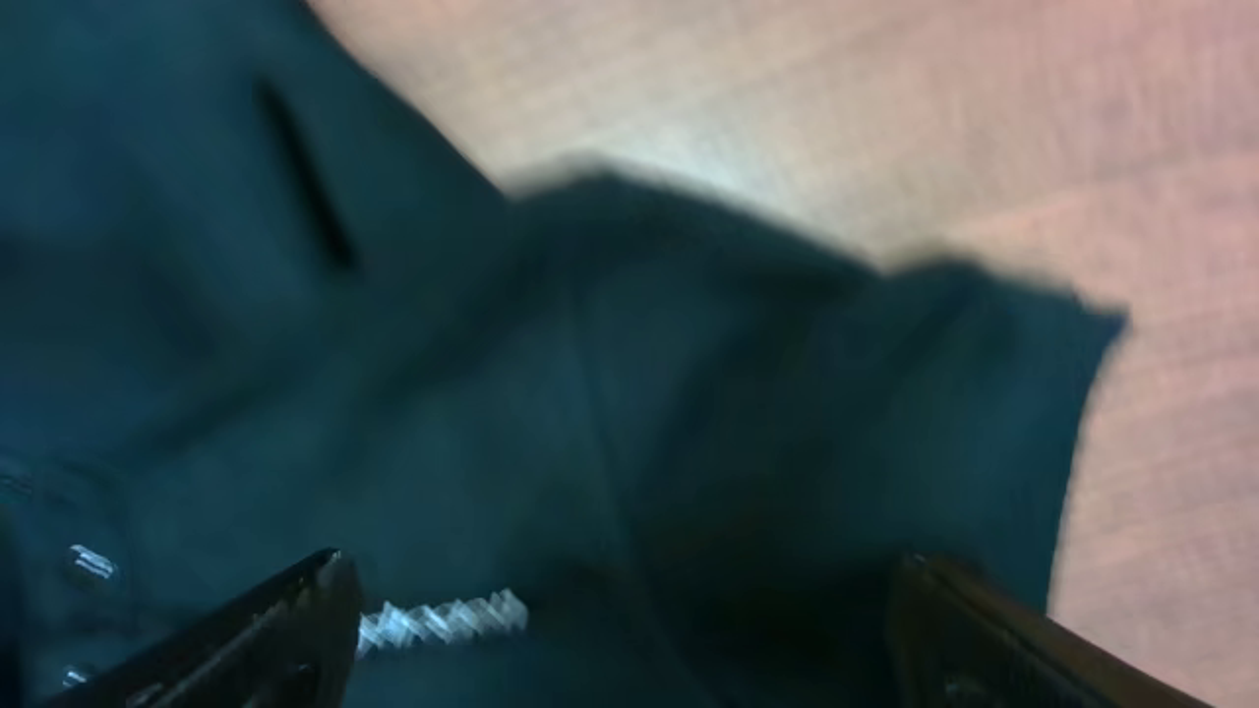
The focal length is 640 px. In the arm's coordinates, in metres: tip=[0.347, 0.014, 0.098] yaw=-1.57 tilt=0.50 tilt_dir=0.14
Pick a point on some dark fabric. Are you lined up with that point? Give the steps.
Dark fabric: at (565, 394)
Spot straight below the gripper: (650, 485)
Gap right in the picture ~ -0.028 m
Gap up in the picture ~ 0.029 m
Picture right, in the arm's axes = (cos(yaw), sin(yaw)) = (cos(-1.57), sin(-1.57)) = (0.001, -1.000)
Picture up, in the arm's axes = (-sin(yaw), cos(yaw)) = (1.000, 0.001)
Move = gap right * picture right + gap up * picture up = -0.028 * (0.001, -1.000) + 0.029 * (1.000, 0.001) = (0.029, 0.028) m
New position = tip + move = (0.347, 0.014) + (0.029, 0.028) = (0.376, 0.042) m
Distance to move = sqrt(0.029**2 + 0.028**2) = 0.040 m
Lined up (within 0.02 m)? 0.040 >= 0.02, so no
